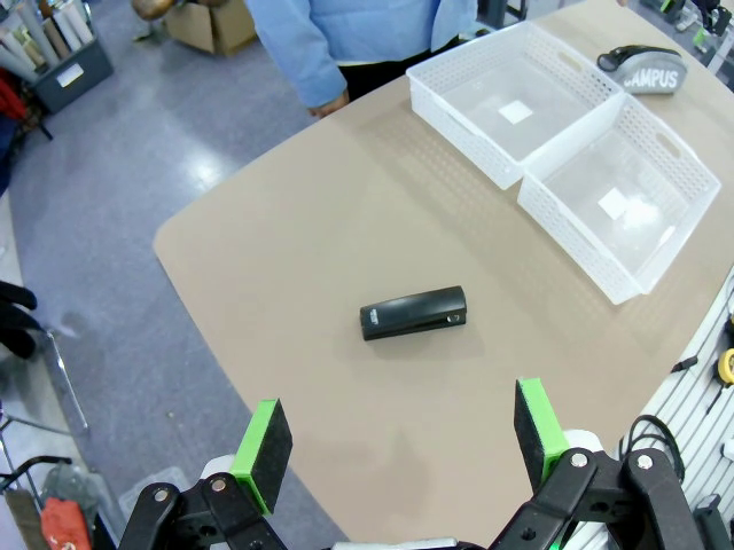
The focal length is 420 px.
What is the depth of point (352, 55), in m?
0.681
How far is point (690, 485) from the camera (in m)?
0.489
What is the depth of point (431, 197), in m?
0.539
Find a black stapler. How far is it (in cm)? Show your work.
Location: (413, 313)
Edges: (360, 322), (466, 304)
Span in pixels = sqrt((466 - 360)^2 + (322 - 304)^2) = 108 px
True span ≈ 11.4 cm
Distance from the camera = focal length * true span / span in pixels = 420 * 11.4 / 108 = 44.3 cm
